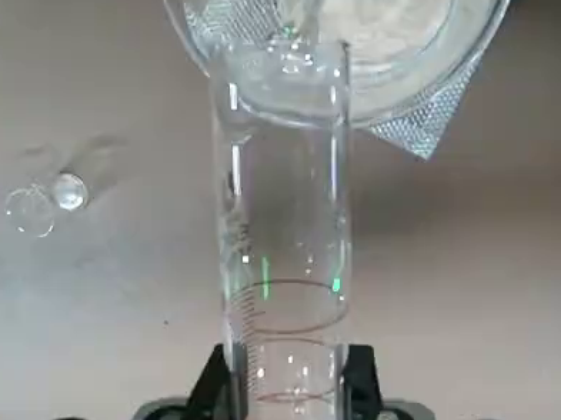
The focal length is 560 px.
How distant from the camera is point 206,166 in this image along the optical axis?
1.423ft

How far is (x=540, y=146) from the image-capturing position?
37.3cm

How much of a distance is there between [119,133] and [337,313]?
348 millimetres

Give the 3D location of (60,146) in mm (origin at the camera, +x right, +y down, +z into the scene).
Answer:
(-175, -51, 455)

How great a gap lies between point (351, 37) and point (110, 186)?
0.27 metres

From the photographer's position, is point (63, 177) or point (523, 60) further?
point (63, 177)

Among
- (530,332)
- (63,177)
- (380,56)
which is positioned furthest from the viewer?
(63,177)

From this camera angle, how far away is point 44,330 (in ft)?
1.71

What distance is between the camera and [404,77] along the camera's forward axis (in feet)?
0.58

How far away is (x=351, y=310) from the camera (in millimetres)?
447

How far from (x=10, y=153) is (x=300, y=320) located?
0.41 meters

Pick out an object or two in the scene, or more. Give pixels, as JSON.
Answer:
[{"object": "mesh square", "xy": [434, 119]}]

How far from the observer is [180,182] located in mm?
443

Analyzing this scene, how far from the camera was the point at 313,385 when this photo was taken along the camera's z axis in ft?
0.45

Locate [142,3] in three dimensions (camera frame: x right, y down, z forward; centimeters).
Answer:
(-9.9, -14.9, 40.3)

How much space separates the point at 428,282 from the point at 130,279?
248mm

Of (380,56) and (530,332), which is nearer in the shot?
(380,56)

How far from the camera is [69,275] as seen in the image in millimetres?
494
